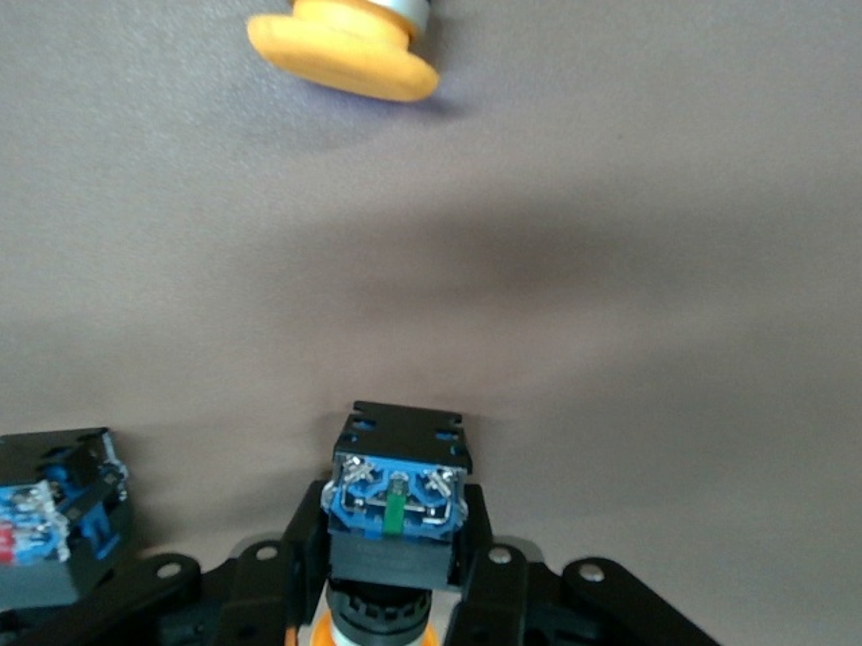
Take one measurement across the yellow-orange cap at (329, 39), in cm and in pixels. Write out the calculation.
Actual size ~ 3.3 cm
Opposite edges: (250, 22), (423, 60)
Size in pixels = sqrt((423 - 250)**2 + (60 - 22)**2) = 177 px
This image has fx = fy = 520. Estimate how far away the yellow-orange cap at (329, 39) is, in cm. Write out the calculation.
Depth = focal length * actual size / size in pixels = 520 * 3.3 / 177 = 9.7 cm
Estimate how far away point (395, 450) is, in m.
0.131
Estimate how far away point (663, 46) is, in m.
0.124
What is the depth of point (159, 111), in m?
0.128
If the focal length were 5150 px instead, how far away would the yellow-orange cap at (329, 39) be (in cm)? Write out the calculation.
Depth = focal length * actual size / size in pixels = 5150 * 3.3 / 177 = 96.0 cm
